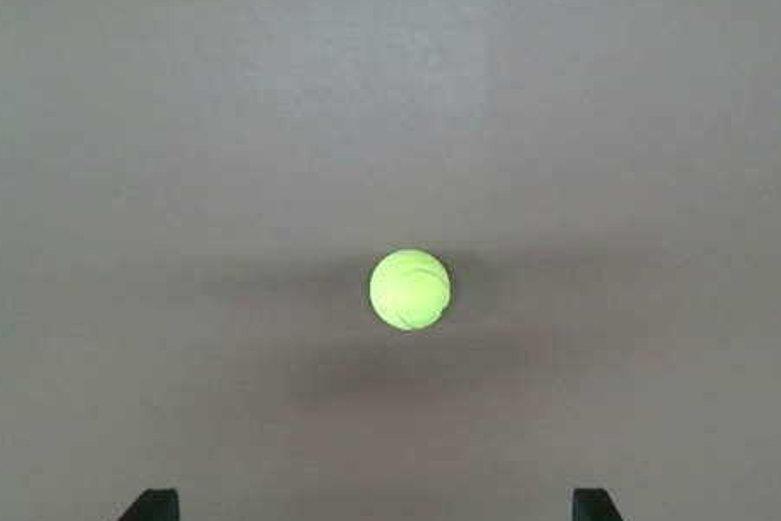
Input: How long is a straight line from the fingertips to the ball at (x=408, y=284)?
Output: 0.368 metres.
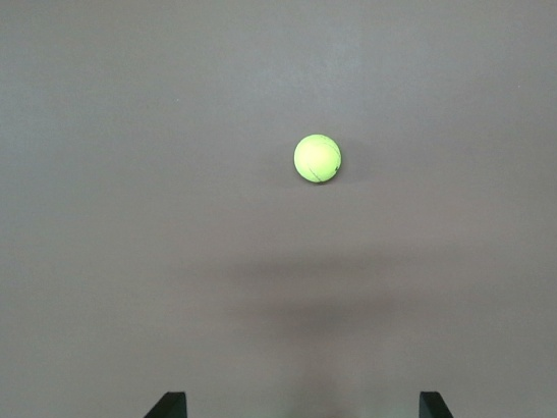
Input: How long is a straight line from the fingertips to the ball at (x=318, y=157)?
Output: 0.416 metres.
